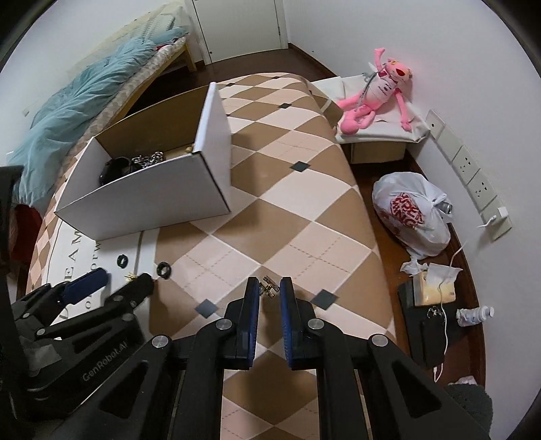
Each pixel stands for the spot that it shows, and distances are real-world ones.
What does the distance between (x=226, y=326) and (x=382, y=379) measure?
0.196ft

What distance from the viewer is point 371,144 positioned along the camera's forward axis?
571mm

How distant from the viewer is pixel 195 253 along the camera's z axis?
16.1 cm

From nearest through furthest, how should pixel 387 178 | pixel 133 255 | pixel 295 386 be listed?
pixel 295 386, pixel 133 255, pixel 387 178

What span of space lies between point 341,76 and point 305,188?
4.126ft

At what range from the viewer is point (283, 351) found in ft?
0.392

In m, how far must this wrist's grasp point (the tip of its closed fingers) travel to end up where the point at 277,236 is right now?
0.043

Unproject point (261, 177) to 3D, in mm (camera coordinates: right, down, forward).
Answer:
(-7, -49, 187)

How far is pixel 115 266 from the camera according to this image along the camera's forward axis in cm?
16.5

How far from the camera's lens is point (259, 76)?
0.308 meters

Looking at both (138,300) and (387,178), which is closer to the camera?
(138,300)

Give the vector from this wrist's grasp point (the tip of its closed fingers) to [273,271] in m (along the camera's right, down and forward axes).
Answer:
(0.002, -0.008, 0.017)

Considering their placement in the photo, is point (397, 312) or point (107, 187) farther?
point (397, 312)

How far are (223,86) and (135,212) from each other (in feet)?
0.962

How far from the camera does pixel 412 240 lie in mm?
494

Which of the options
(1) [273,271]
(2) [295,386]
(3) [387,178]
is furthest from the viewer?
(3) [387,178]

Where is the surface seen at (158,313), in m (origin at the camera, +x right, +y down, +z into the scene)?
(-0.088, 0.066, 0.140)

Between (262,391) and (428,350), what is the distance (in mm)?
573

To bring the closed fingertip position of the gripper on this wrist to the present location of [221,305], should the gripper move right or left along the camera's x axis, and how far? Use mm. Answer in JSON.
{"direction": "left", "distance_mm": 35}

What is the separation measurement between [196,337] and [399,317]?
608 millimetres

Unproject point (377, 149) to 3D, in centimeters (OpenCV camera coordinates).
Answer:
(35.8, -26.8, 58.5)

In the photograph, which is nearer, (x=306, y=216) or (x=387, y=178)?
(x=306, y=216)

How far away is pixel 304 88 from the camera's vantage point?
0.269 meters

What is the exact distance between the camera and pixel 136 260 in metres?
0.165

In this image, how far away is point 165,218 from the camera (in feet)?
0.546

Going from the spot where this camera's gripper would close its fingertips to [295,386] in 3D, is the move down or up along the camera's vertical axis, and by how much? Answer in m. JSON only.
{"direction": "down", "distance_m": 0.065}

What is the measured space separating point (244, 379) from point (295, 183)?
0.159 m
